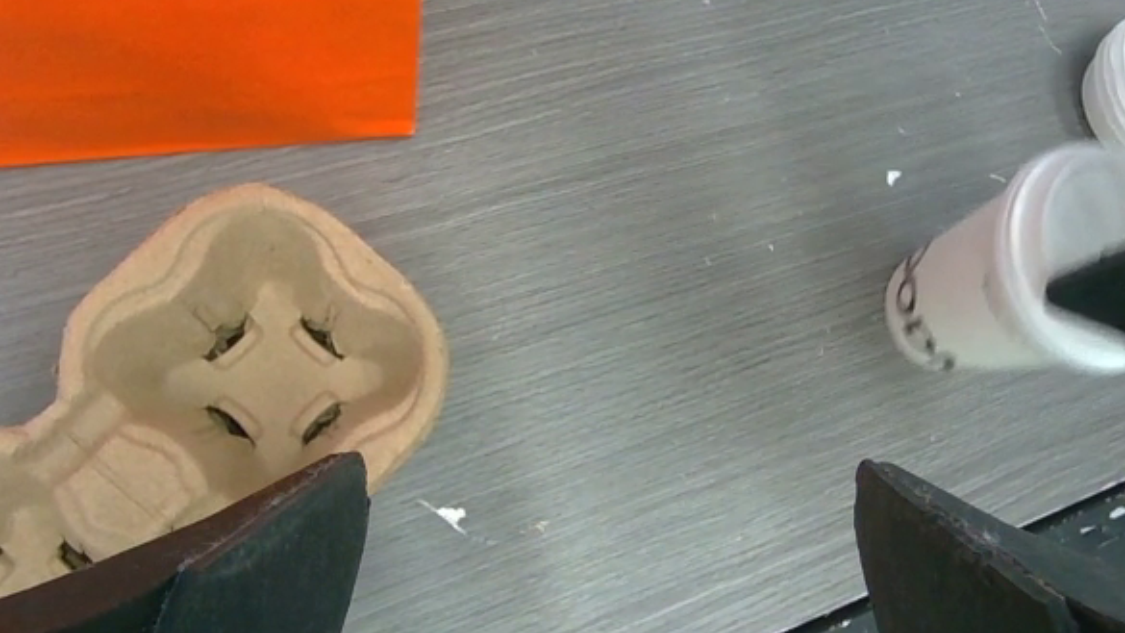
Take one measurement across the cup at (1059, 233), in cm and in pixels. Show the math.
Real size: about 9.4 cm
Edges: (998, 368), (1100, 146)
Size in pixels = sqrt((1100 - 998)^2 + (368 - 146)^2) = 244 px
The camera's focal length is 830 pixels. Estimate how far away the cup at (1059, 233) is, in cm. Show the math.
Depth = focal length * real size / size in pixels = 830 * 9.4 / 244 = 32.0 cm
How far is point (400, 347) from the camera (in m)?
0.29
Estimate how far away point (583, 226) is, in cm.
38.6
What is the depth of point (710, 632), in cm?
37.2
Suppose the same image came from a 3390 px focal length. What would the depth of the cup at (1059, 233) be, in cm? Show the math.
Depth = focal length * real size / size in pixels = 3390 * 9.4 / 244 = 130.6 cm
